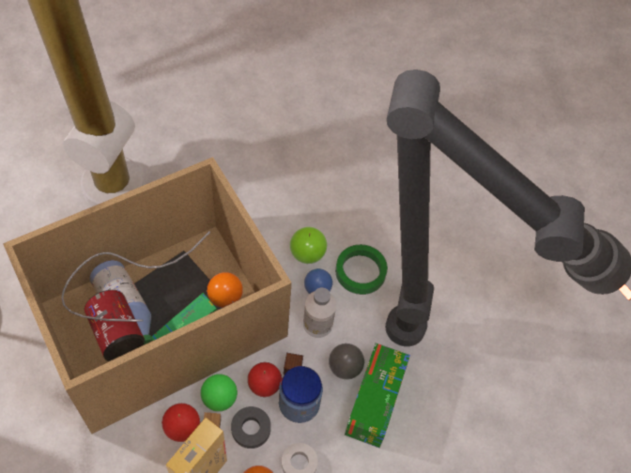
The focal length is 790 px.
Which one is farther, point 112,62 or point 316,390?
point 112,62

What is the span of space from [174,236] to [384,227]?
0.437 m

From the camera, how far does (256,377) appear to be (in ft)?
4.611

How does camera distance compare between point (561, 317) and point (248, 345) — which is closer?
point (248, 345)

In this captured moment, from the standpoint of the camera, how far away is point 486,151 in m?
0.998

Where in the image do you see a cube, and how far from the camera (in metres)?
(292, 361), 1.450 metres

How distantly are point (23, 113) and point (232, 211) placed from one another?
2.113ft

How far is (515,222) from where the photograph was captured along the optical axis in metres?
1.681

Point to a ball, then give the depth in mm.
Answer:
(317,280), 1517 mm

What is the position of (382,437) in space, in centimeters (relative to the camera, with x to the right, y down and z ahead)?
(11.6, 34.7, 135.8)

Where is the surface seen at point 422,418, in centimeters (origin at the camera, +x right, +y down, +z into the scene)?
(19.5, 33.2, 144.3)

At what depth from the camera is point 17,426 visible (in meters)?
1.388

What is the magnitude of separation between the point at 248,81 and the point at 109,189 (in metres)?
0.449

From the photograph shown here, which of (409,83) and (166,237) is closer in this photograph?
(409,83)

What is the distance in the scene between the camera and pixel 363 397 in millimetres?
1385

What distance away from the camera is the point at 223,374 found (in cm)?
141.0

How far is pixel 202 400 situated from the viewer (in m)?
1.395

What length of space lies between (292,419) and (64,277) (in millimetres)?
510

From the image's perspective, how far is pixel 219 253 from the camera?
5.232 feet
